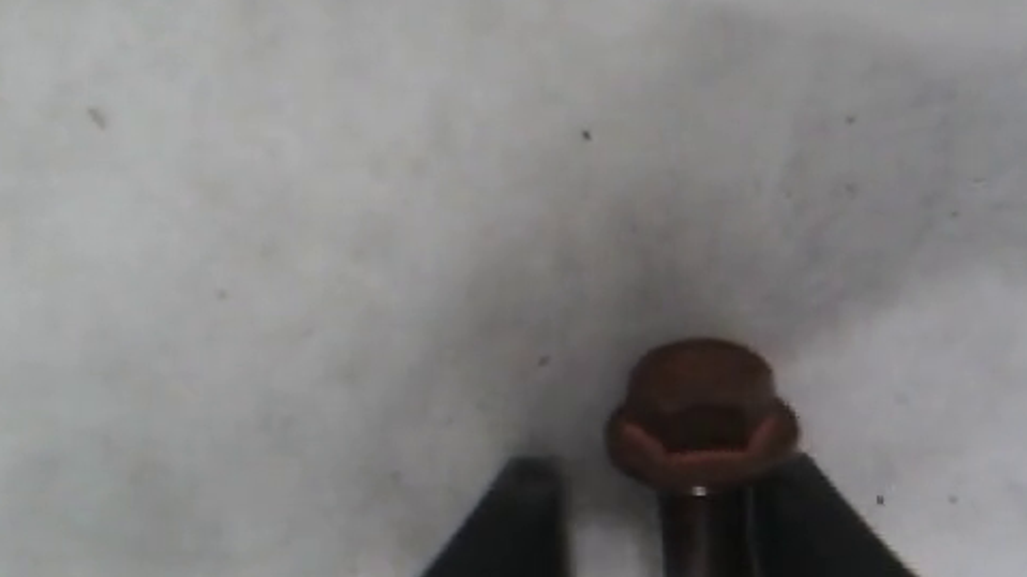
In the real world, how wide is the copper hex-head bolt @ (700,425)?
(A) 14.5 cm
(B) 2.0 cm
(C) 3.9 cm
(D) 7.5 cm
B
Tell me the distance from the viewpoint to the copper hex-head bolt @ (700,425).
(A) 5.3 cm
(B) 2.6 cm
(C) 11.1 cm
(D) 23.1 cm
C
